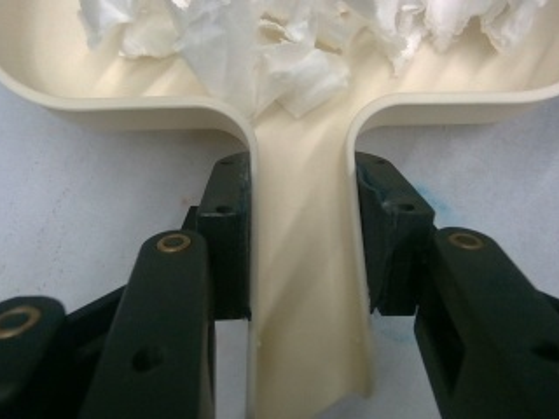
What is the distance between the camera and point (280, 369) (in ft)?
0.290

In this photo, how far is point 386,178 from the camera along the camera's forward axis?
8.5 cm

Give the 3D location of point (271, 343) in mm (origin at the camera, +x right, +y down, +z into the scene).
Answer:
(-2, 32, 90)

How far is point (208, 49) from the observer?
0.346 feet

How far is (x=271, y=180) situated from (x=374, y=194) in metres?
0.034

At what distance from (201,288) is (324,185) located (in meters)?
0.053

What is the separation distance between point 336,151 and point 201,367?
0.241 feet

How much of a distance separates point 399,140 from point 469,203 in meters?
0.030

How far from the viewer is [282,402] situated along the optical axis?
3.40 inches

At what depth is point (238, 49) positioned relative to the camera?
0.105 m

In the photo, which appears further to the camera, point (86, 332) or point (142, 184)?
point (142, 184)

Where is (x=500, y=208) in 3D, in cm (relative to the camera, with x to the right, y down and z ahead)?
(7.1, 0.0, 12.2)

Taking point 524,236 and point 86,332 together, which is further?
point 524,236

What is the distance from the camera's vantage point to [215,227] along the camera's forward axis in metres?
0.073

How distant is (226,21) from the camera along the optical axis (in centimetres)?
10.5

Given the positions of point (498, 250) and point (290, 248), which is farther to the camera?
point (290, 248)

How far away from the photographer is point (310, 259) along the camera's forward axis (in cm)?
9.7

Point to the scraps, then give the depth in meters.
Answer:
(285, 44), 0.107 meters
